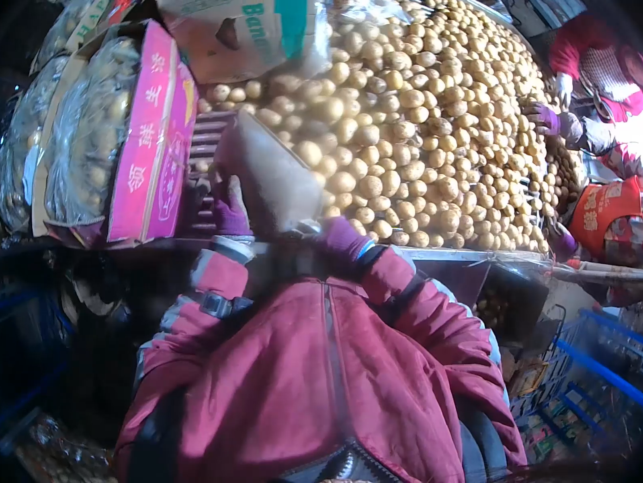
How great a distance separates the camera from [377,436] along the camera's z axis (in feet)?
0.42

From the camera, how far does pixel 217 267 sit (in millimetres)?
362

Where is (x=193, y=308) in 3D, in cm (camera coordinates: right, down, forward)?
(-19.8, 10.3, 33.6)

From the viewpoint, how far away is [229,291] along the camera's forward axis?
0.37 m

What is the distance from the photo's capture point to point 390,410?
0.15m

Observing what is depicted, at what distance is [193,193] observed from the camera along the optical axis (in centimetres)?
51.5

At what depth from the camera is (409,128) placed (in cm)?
48.0

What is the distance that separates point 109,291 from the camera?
1.06 meters

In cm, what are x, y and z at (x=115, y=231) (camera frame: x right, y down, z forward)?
(-30.5, -1.6, 27.2)

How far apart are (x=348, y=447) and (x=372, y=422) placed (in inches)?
1.06

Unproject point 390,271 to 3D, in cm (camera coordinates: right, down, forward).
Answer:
(10.5, 4.5, 36.4)

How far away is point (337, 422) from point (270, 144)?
375 millimetres

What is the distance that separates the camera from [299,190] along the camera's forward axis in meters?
0.40

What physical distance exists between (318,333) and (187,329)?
207 mm

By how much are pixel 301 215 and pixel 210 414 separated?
0.33m

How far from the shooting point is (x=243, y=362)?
0.677 feet

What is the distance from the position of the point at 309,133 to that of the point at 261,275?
863 millimetres
